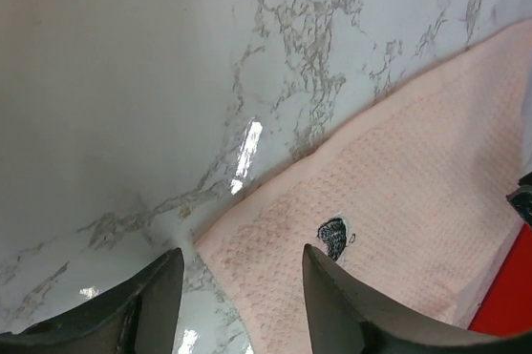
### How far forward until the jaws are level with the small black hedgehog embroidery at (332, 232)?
3.9 cm

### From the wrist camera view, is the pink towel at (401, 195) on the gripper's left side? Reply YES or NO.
NO

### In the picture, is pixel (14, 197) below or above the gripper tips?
above

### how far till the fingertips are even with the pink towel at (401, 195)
6.9 cm

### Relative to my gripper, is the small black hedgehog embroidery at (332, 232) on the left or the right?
right

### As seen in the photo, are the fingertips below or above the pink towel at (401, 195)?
below

